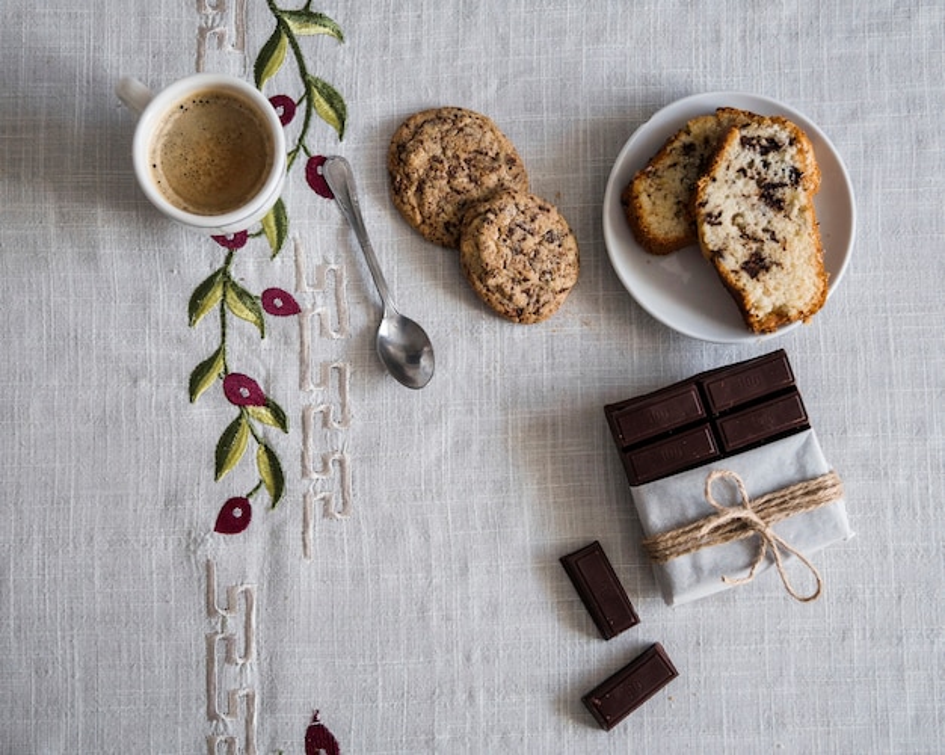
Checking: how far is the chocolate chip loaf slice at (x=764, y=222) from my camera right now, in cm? 61.5
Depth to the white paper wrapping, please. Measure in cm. 61.6
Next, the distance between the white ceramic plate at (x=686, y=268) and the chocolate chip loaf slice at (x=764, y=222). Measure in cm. 4.2
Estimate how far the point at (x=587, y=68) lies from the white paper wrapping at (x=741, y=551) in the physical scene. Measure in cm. 24.0
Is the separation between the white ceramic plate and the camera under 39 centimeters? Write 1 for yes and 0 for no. 0
